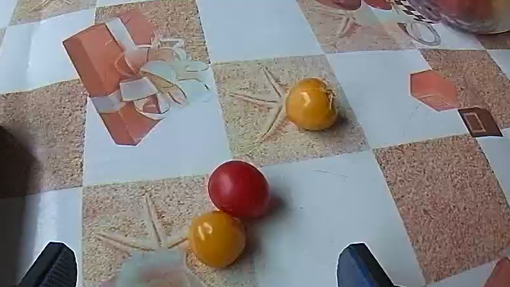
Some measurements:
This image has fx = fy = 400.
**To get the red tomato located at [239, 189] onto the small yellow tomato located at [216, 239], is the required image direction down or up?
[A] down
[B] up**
[A] down

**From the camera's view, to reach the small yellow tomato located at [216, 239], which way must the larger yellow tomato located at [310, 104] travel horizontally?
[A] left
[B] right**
[A] left

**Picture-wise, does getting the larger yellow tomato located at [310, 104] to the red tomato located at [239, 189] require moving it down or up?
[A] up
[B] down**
[B] down

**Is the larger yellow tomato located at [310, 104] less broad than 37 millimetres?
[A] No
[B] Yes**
[B] Yes

